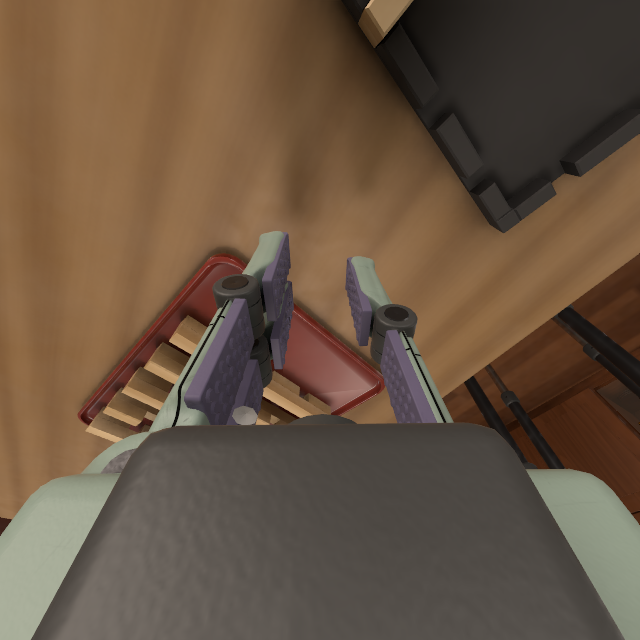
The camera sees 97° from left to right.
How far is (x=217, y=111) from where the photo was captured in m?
0.153

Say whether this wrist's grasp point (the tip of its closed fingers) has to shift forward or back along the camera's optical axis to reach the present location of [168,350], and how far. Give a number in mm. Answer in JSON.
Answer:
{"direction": "forward", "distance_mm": 112}

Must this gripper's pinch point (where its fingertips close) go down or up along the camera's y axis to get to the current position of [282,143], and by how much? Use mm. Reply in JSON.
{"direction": "up", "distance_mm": 89}

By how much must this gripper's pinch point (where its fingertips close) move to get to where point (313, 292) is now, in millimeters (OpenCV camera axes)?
(-5, -8, 90)

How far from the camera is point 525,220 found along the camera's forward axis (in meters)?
0.190

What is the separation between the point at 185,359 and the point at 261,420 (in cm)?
9.3

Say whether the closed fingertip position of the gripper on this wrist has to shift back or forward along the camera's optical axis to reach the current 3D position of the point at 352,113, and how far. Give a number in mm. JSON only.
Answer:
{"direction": "forward", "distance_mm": 22}

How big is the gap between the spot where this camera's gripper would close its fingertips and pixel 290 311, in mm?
20

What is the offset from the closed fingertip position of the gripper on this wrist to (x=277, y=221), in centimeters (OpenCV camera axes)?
(-2.8, -5.3, 5.6)

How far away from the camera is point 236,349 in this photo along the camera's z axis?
77 mm

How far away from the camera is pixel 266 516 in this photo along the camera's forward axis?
0.059 feet

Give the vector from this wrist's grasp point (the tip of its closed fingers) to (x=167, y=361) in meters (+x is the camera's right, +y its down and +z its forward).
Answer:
(-0.129, 0.049, 0.105)

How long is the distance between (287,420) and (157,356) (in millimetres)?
144

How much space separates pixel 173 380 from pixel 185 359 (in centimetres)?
2.1

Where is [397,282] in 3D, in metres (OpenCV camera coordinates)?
(0.060, -0.029, 0.217)

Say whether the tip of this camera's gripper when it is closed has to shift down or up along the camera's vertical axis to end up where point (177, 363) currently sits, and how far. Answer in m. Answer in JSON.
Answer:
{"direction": "down", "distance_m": 0.051}

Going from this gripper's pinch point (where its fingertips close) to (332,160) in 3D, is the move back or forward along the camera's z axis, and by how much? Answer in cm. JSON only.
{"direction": "forward", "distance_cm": 3.6}

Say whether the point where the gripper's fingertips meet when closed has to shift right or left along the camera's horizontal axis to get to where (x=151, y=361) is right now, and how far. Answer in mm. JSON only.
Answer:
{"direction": "left", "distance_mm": 136}

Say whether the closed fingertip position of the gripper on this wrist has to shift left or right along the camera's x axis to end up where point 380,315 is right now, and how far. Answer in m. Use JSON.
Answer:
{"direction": "right", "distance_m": 0.022}

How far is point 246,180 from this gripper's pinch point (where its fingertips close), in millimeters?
95
